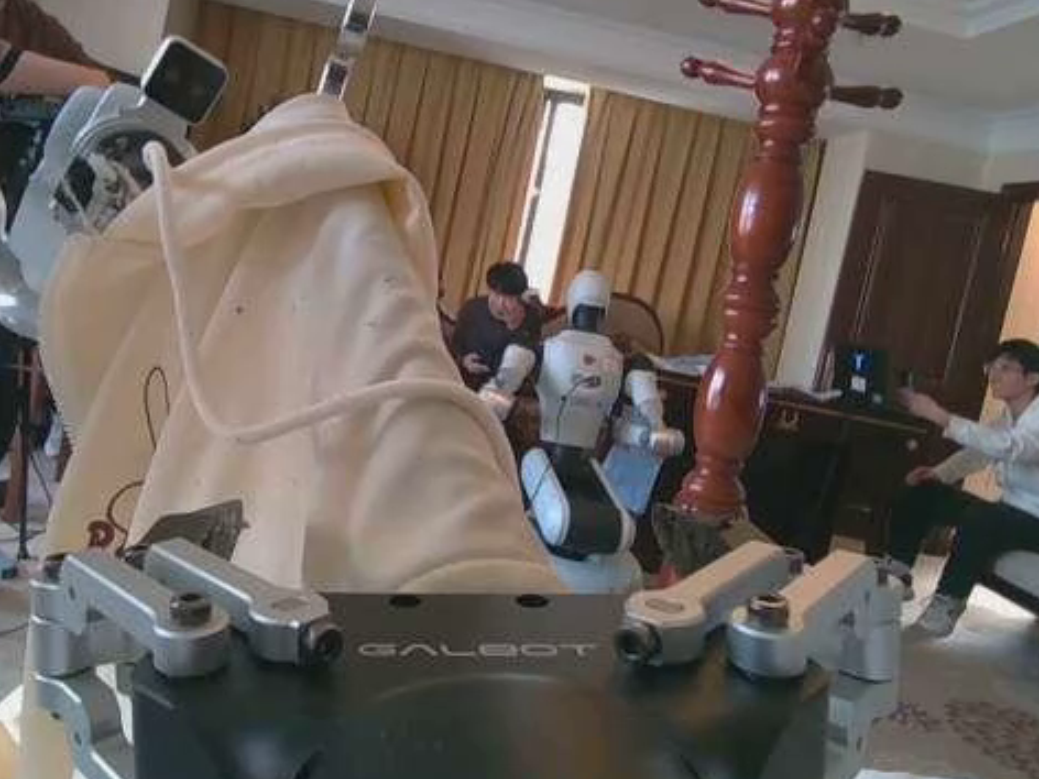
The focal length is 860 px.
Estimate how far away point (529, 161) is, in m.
5.50
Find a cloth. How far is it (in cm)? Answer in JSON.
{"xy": [1035, 452], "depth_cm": 338.1}
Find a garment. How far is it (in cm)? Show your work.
Position in the image: (991, 529)
Endpoints: (961, 600), (992, 501)
Apparent size = √((992 - 961)² + (600 - 501)²) = 104 px
Physical size ≈ 41.5 cm
Distance = focal length · physical size / apparent size = 860 · 41.5 / 104 = 343.2 cm
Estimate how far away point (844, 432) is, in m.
3.51
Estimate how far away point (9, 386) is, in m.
1.89
